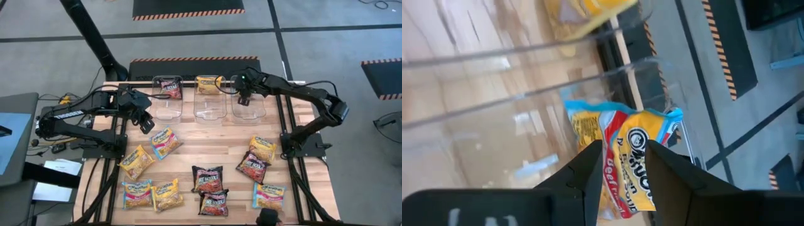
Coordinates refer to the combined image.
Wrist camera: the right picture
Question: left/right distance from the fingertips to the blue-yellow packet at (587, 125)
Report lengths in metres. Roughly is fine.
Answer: It comes to 0.03 metres left.

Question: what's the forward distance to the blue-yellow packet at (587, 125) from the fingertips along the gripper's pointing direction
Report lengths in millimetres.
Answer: The blue-yellow packet at (587, 125): 89 millimetres.

